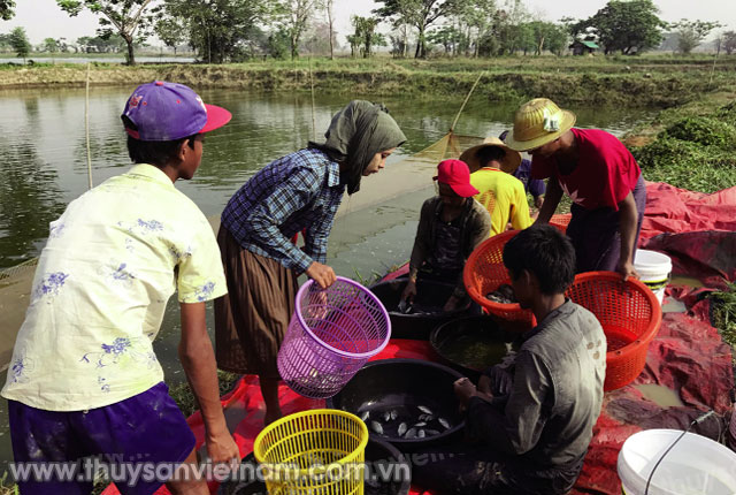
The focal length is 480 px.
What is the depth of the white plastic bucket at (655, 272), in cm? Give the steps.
Edge pixels: (659, 251), (659, 303)
Actual span ≈ 34.0 cm
Span in the image = 303 − 251 = 52 px
Distance = focal length × actual span / span in the image = 480 × 34.0 / 52 = 313.8 cm
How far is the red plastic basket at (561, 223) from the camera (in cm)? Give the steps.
Edge pixels: (549, 222), (570, 222)
Actual span ≈ 18.4 cm
Span in the image = 570 − 549 = 21 px
Distance = focal length × actual span / span in the image = 480 × 18.4 / 21 = 420.6 cm
